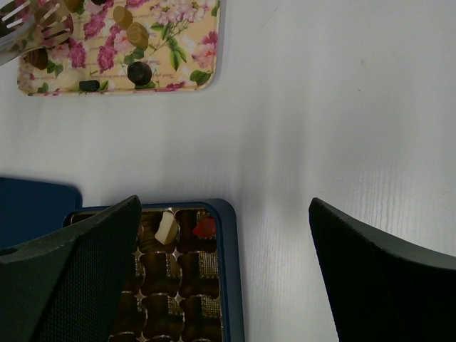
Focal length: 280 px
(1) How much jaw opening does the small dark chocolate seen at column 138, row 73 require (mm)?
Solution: approximately 27 mm
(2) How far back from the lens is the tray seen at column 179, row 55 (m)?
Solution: approximately 0.330 m
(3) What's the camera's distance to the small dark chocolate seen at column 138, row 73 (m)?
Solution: approximately 0.329 m
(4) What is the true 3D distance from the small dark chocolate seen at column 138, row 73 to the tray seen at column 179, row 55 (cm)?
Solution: approximately 5.3 cm
